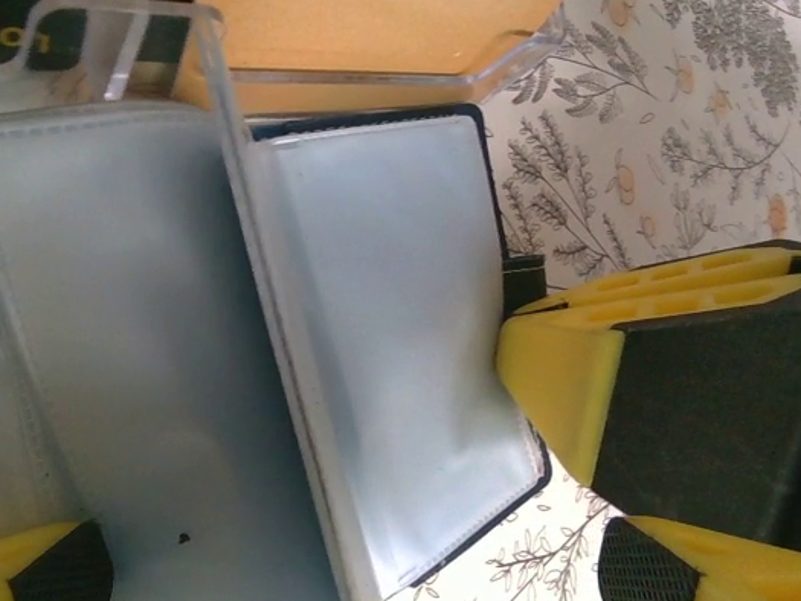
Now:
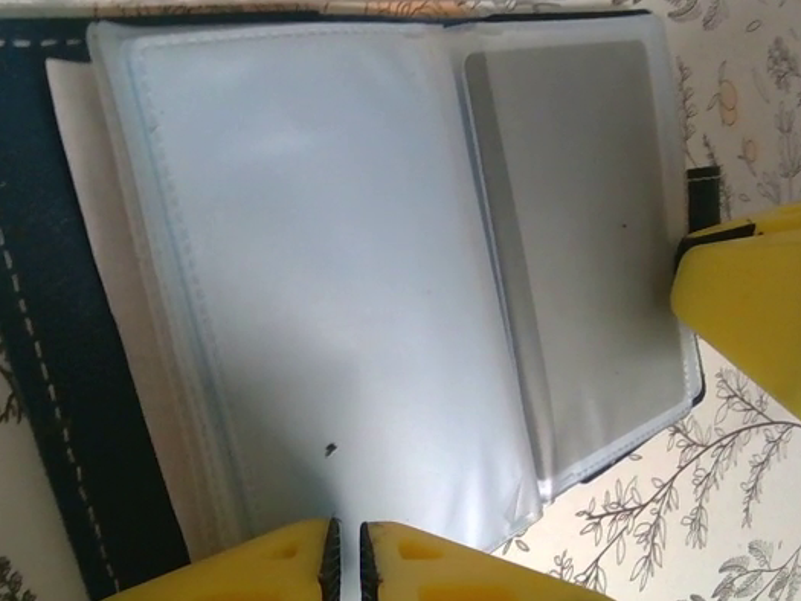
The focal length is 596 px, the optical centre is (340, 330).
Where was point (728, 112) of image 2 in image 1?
[626, 193]
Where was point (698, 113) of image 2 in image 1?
[597, 195]
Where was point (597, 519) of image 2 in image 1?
[507, 567]
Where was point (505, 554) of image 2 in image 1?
out of view
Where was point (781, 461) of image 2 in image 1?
hidden
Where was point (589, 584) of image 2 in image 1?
out of view
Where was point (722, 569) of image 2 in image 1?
out of view
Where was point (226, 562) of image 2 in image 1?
on the gripper
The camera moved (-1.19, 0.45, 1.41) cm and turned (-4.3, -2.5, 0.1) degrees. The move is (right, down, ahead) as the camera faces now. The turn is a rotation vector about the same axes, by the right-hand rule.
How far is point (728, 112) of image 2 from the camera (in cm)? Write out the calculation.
In image 1: (626, 193)
Lens distortion: small
Corrected for the turn = (626, 193) rotated by (4.3, 2.5, -0.1) degrees = (665, 141)
Disparity in x = 665 - 728 = -63 px
Pixels from centre = 665 - 340 = 325 px
Depth = (focal length * move right - pixels from centre * move ahead) / disparity = (596 * (-1.19) - 325 * 1.41) / (-63) = (-709.24 - 458.25) / (-63) = -1167.49 / (-63) = 18.5 cm
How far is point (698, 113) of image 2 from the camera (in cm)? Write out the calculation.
In image 1: (597, 195)
Lens distortion: small
Corrected for the turn = (597, 195) rotated by (4.3, 2.5, -0.1) degrees = (634, 143)
Disparity in x = 634 - 698 = -64 px
Pixels from centre = 634 - 340 = 294 px
Depth = (focal length * move right - pixels from centre * move ahead) / disparity = (596 * (-1.19) - 294 * 1.41) / (-64) = (-709.24 - 414.54) / (-64) = -1123.78 / (-64) = 17.6 cm
